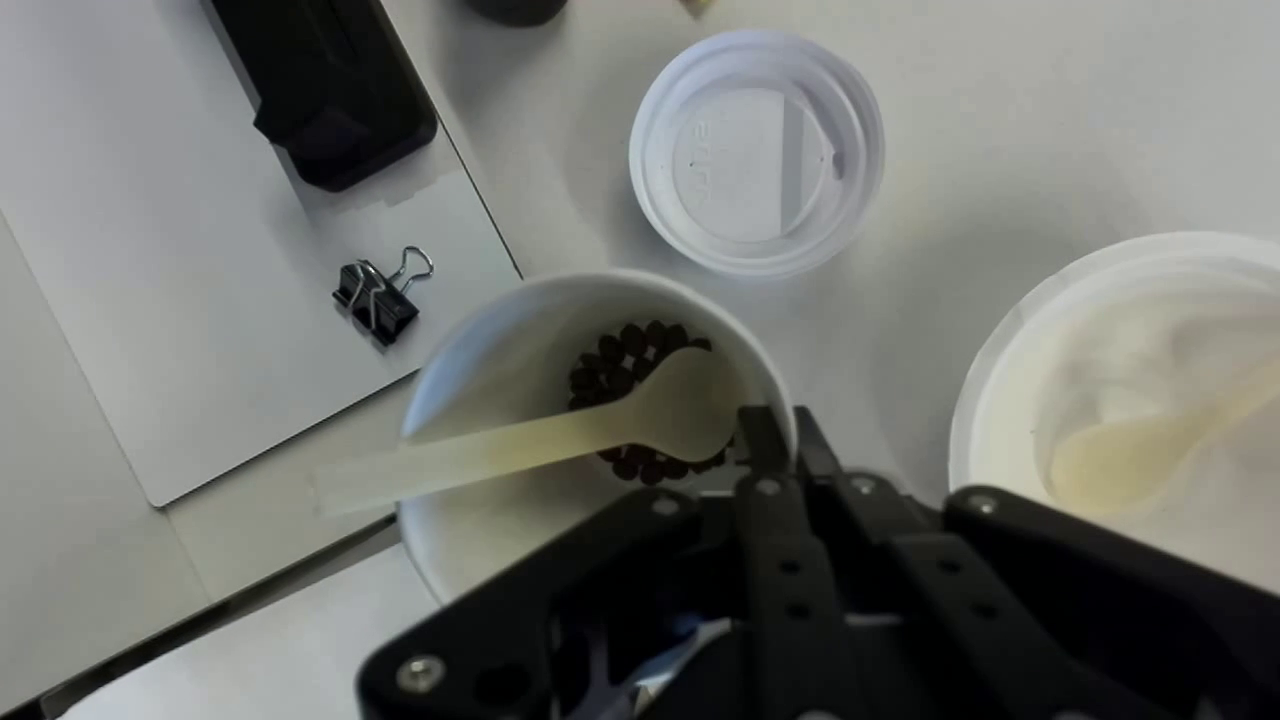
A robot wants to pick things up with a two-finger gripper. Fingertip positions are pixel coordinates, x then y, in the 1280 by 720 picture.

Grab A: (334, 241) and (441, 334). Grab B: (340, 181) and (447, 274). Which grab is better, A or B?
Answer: A

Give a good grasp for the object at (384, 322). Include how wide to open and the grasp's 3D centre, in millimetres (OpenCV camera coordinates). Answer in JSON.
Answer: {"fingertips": [[340, 244], [435, 330]], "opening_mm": 57, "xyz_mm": [-111, -34, 316]}

